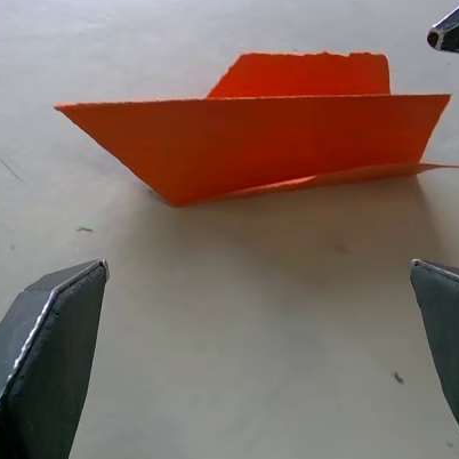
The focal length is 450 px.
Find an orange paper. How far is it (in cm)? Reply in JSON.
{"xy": [299, 98], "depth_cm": 14.6}
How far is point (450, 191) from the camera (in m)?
0.205
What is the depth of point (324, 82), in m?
0.185
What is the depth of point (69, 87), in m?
0.192
